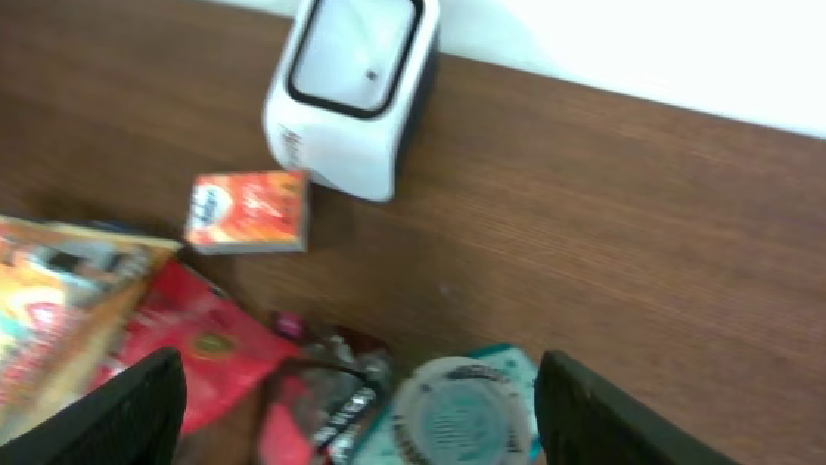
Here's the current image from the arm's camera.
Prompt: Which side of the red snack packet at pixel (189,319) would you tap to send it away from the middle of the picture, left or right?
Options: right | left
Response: right

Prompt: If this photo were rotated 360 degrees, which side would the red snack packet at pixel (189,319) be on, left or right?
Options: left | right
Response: left

